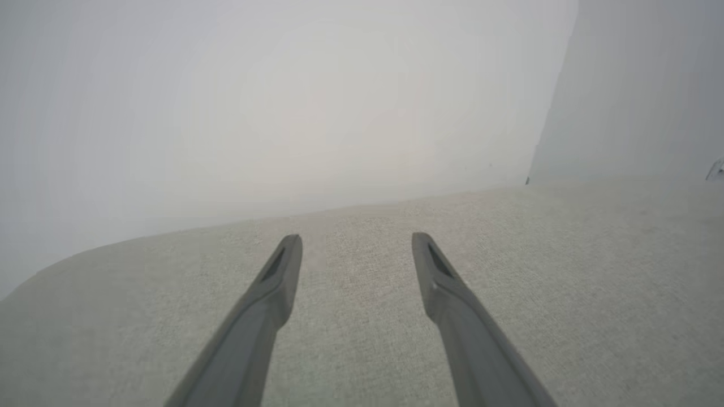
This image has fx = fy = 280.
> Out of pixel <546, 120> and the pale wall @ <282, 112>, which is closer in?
The pale wall @ <282, 112>
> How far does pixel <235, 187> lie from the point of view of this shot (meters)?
0.513 m
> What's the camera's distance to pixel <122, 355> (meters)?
0.193 m
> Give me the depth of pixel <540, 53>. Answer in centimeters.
54.3 cm
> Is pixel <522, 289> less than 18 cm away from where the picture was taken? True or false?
False
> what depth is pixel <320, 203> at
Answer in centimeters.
57.2 cm
